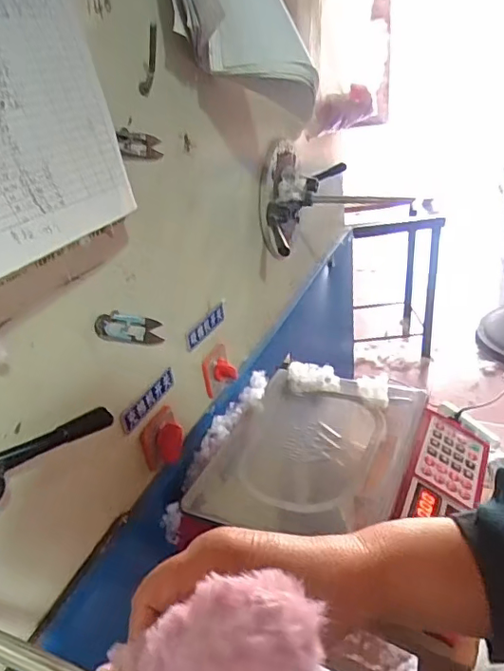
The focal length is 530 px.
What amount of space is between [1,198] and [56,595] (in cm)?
36.7

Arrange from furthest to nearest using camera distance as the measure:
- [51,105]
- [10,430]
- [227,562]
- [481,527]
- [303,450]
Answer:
1. [303,450]
2. [10,430]
3. [51,105]
4. [481,527]
5. [227,562]

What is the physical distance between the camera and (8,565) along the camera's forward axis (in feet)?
1.463

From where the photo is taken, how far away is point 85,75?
1.388 ft

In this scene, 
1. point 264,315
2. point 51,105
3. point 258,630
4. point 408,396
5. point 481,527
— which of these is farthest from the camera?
point 264,315

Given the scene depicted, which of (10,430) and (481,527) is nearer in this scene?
(481,527)

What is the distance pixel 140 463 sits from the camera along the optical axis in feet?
1.986

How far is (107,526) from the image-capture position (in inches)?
22.09

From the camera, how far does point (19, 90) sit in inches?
14.40

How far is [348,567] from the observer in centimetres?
26.3

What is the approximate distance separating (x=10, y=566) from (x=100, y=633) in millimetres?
143

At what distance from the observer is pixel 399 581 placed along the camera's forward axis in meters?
0.261

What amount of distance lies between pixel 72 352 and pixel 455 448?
19.73 inches

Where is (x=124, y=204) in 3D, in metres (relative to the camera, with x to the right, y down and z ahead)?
(-0.109, -0.112, 0.455)

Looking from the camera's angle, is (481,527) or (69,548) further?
(69,548)

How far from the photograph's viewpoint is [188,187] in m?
0.638

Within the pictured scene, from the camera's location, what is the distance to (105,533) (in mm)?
559

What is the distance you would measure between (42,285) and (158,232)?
0.610ft

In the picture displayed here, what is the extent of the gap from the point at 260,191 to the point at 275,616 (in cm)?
71.8

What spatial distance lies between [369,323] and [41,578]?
162.9 centimetres

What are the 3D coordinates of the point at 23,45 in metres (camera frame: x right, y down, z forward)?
(-0.159, -0.202, 0.369)

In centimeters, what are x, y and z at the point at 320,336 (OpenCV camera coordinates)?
(21.8, 0.3, 169.6)

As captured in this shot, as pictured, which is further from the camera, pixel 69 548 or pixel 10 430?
pixel 69 548
